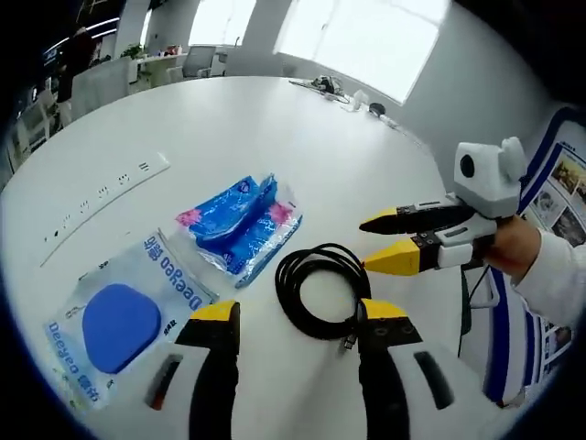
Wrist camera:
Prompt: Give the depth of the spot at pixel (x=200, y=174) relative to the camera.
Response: It's roughly 26 cm from the lens.

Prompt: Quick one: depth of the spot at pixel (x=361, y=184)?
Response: Estimated at 38 cm.

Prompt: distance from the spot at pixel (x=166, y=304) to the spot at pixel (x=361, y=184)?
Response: That's roughly 38 cm.

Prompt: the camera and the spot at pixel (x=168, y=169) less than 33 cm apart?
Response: Yes.

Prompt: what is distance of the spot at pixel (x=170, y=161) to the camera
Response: It's 26 cm away.

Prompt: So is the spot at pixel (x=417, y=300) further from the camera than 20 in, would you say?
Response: No.

